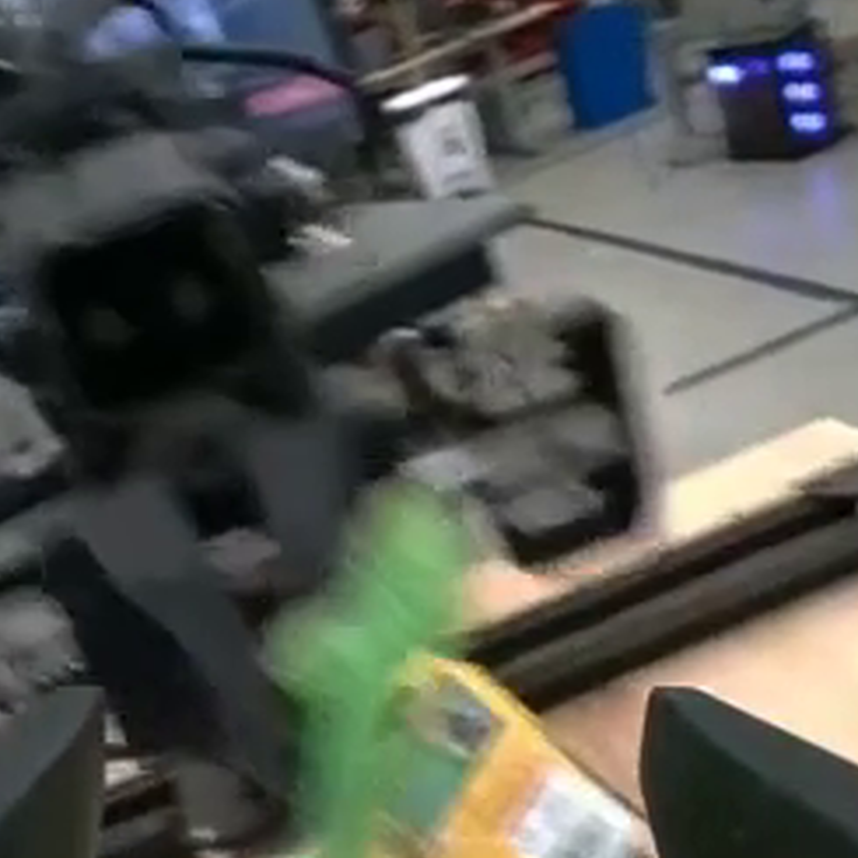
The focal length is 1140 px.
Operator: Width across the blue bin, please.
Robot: 0.43 metres.
